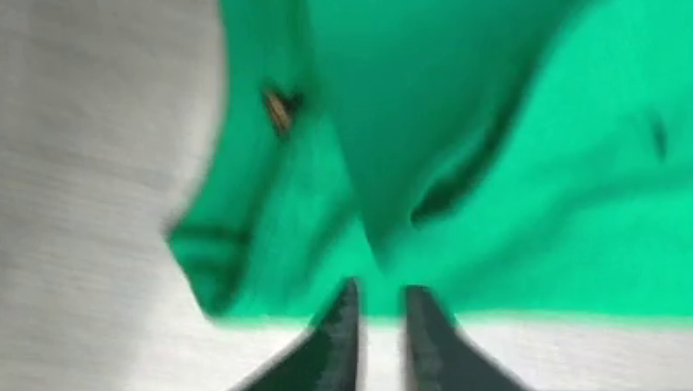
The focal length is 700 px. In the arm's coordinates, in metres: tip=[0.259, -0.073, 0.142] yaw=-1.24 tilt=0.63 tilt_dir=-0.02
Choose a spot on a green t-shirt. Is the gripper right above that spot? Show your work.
Green t-shirt: at (632, 101)
Where the gripper would land: (313, 171)
Gap right in the image ≈ 0.131 m
Gap up in the image ≈ 0.022 m
Image right, in the arm's axes = (cos(yaw), sin(yaw)) = (cos(-1.24), sin(-1.24)) = (0.325, -0.946)
Image up, in the arm's axes = (-sin(yaw), cos(yaw)) = (0.946, 0.325)
Move = gap right × image right + gap up × image up = 0.131 × (0.325, -0.946) + 0.022 × (0.946, 0.325) = (0.063, -0.117) m
New position = tip + move = (0.259, -0.073) + (0.063, -0.117) = (0.322, -0.190) m
Distance to move = √(0.063² + (-0.117)²) = 0.133 m
Lined up (within 0.02 m)? 0.133 ≥ 0.02, so no
